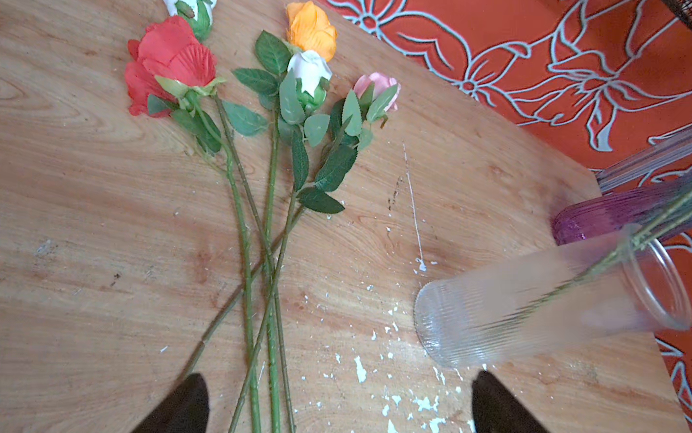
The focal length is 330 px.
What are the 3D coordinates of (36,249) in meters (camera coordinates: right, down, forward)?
(-0.213, 0.021, 0.222)

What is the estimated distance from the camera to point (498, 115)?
656 mm

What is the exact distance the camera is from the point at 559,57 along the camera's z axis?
58.6 cm

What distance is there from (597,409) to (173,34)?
0.647 m

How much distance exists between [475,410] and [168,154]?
29.8 cm

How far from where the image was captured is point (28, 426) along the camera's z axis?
19.2cm

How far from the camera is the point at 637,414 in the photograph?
1.646ft

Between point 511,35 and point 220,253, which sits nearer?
point 220,253

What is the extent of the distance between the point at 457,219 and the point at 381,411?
0.259 metres

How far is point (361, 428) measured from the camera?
29.1 cm

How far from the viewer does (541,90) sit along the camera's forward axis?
2.113 ft

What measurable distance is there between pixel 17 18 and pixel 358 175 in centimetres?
34.5

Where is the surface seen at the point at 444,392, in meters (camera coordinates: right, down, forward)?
(0.100, 0.167, 0.347)

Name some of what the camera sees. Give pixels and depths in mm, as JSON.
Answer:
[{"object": "table", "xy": [12, 223], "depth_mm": 220}]

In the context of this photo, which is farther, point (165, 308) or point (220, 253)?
point (220, 253)

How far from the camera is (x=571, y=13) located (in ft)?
1.717

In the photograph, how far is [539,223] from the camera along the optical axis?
1.877 feet

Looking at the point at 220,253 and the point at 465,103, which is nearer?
the point at 220,253
